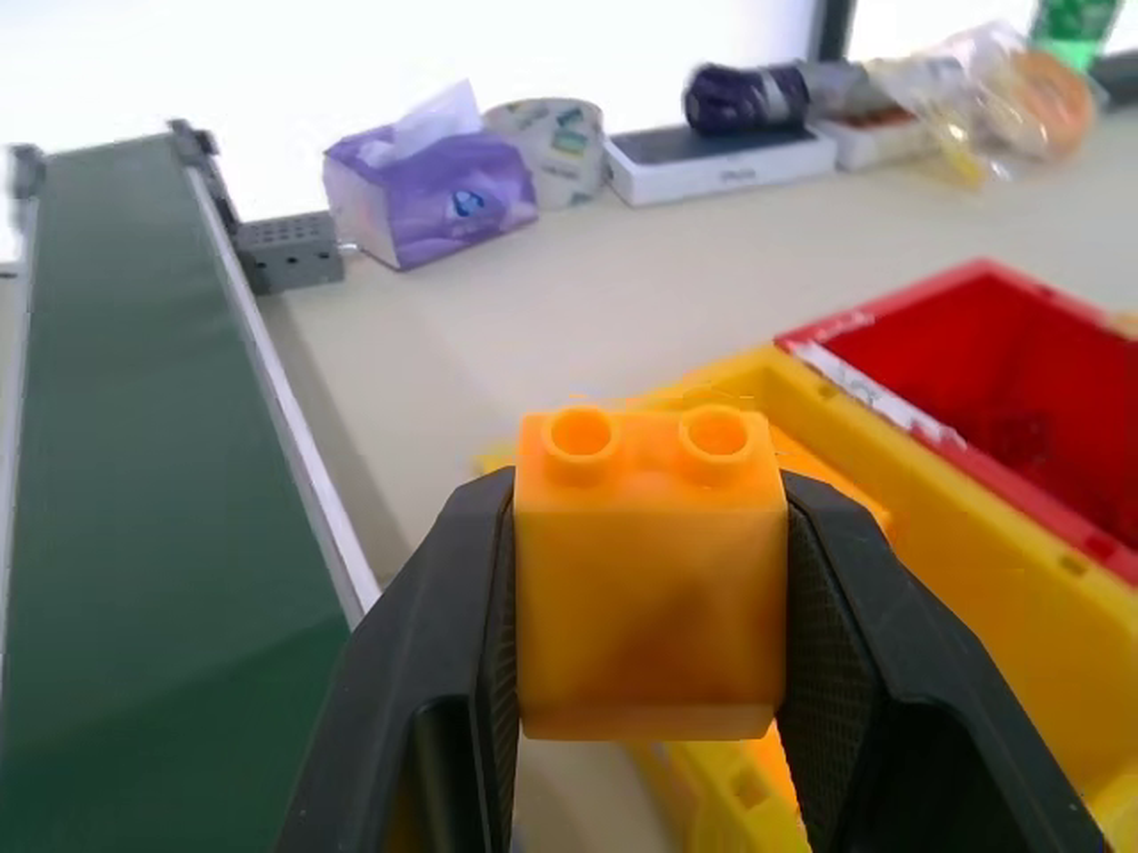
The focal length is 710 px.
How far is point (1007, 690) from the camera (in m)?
0.062
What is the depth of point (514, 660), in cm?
8.0
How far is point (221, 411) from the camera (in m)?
0.247
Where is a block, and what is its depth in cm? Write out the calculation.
Location: (649, 573)
Edges: (651, 407), (651, 740)
Apparent size = 740 - 407 = 333 px
Real size: about 4.1 cm
Distance from the camera = focal length * real size / apparent size = 710 * 4.1 / 333 = 8.7 cm
